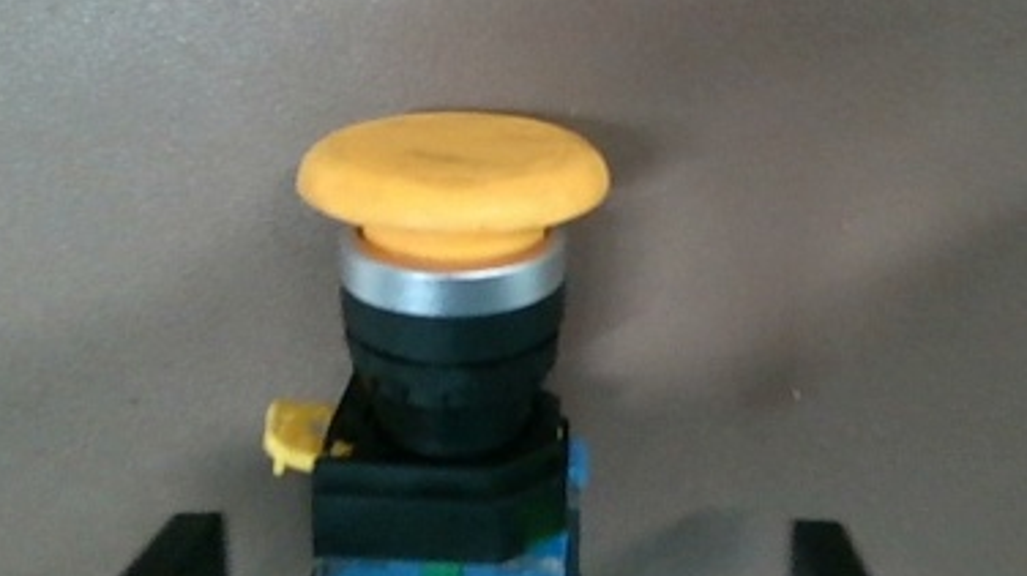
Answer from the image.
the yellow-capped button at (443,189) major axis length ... 3.9 cm
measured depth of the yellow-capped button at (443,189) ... 12.7 cm
